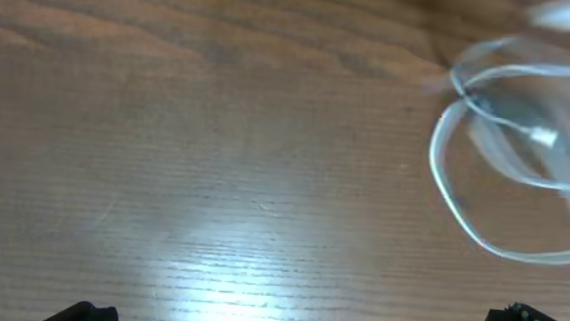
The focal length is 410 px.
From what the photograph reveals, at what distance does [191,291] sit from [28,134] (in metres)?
0.131

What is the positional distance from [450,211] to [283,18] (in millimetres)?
163

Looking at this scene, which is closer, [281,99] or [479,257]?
[281,99]

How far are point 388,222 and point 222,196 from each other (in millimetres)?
109

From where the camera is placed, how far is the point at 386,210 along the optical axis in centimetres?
26.2

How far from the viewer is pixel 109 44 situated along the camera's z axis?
22.9 cm

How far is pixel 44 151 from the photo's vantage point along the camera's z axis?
0.771 feet

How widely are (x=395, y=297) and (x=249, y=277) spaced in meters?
0.102

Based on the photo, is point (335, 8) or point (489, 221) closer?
point (335, 8)

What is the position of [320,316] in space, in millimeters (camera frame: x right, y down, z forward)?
(24, 107, 272)

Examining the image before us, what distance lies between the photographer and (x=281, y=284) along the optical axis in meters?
0.264

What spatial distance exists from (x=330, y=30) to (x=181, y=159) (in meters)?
0.115

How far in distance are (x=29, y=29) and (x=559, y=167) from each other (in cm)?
33.5

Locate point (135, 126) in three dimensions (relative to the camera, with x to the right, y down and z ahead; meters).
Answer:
(-0.085, -0.019, 0.238)

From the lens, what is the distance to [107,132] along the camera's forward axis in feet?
0.777

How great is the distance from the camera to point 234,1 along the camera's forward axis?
0.760ft

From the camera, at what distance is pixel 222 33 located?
23.4cm

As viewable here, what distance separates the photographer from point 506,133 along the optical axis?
26.2cm

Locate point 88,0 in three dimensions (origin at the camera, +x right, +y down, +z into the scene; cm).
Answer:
(-10.4, -8.4, 22.4)

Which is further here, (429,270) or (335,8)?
(429,270)

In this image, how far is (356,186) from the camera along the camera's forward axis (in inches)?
10.14
